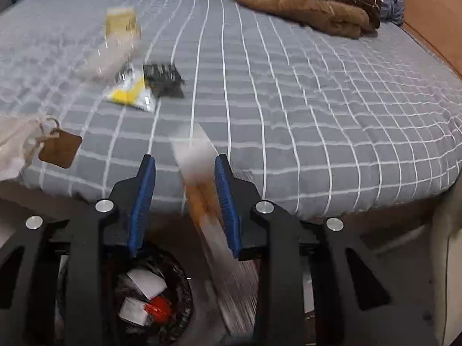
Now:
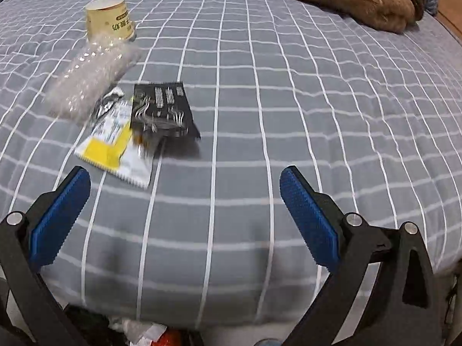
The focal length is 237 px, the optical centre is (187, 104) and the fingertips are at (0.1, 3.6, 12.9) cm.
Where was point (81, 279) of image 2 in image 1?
[105, 171]
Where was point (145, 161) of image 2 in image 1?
[152, 98]
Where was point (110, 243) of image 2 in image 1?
[129, 142]
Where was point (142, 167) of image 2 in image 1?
[151, 100]
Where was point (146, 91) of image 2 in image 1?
[151, 67]
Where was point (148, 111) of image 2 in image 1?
[154, 74]
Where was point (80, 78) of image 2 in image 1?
[106, 57]
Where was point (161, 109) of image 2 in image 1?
[162, 74]
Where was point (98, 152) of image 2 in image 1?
[121, 96]
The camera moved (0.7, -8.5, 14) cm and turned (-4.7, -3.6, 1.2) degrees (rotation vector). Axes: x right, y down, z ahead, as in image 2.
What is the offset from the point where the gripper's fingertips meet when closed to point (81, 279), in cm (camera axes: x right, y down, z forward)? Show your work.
Match in image 1: (105, 171)
Lens distortion: too large to triangulate
Estimated depth ≈ 14.3 cm
Right of the camera ≈ -8.9 cm
Down from the camera ≈ 14.7 cm
From the fingertips = (right, down, depth) - fingertips = (-8.9, 14.7, 14.3) - (0.1, 3.6, 12.9) = (-9.0, 11.1, 1.4) cm
Would the fingertips close on that exact spot? no
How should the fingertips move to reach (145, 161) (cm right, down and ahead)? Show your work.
Match in image 1: (152, 98)
Lens distortion: small
With the camera's turn undone = (152, 98) rotated by (4.7, 3.6, -1.2) degrees = (167, 79)
Parallax in y = 79 - 161 = -82 px
Pixels from centre = 79 - 104 = -25 px
Depth = (focal length × move down - pixels from centre × move ahead) / parallax = (237 × (-8.5) - (-25) × 14) / (-82) = (-2014.5 - (-350)) / (-82) = -1664.5 / (-82) = 20.3 cm
Right of the camera ≈ -3.7 cm
Down from the camera ≈ 5.0 cm
From the fingertips = (right, down, depth) - fingertips = (-3.7, 5.0, 20.3) - (0.1, 3.6, 12.9) = (-3.8, 1.4, 7.4) cm
Would the fingertips close on that exact spot? no
